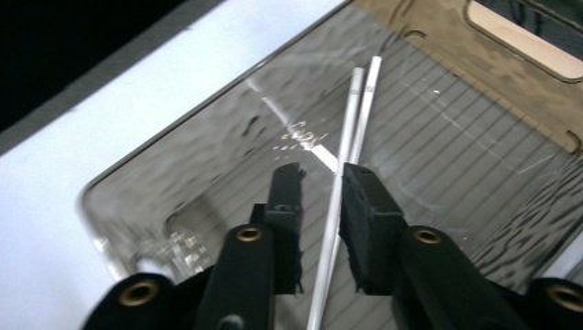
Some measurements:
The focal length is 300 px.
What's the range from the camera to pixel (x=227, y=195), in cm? 21.4 cm
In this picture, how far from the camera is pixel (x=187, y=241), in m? 0.206 m
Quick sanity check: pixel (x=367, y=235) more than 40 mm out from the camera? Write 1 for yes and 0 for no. 1
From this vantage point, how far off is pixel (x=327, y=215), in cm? 20.0 cm
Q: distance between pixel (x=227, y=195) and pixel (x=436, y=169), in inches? 5.8 in
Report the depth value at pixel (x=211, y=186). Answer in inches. 8.6 in
